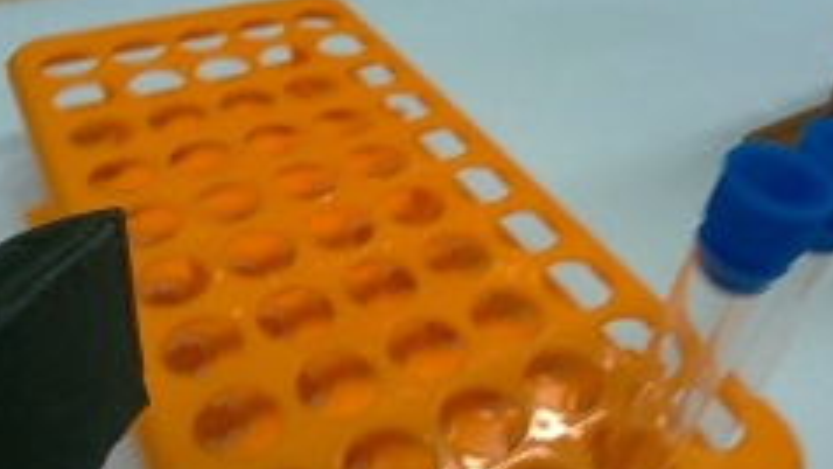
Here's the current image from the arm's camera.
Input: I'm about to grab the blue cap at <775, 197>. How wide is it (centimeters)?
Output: It measures about 1.5 centimeters.
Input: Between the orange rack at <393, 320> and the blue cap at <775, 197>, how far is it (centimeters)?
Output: About 9.7 centimeters apart.
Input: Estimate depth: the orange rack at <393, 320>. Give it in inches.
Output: Around 7.1 inches.
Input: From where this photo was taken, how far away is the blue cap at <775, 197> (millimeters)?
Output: Looks like 107 millimeters.
